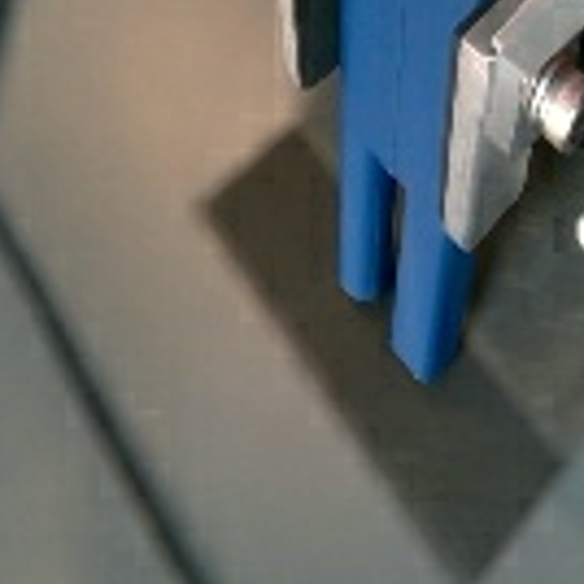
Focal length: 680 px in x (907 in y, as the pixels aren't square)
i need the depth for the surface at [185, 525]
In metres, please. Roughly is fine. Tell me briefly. 0.30m.
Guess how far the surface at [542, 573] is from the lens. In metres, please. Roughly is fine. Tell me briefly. Depth: 0.20m.
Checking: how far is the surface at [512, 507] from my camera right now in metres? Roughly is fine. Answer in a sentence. The surface at [512, 507] sits about 0.18m away.
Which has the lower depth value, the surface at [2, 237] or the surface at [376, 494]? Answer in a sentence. The surface at [376, 494] is closer.
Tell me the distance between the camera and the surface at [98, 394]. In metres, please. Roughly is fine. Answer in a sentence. It's about 0.33m away.
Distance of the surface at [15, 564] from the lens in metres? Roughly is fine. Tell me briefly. 0.30m from the camera.
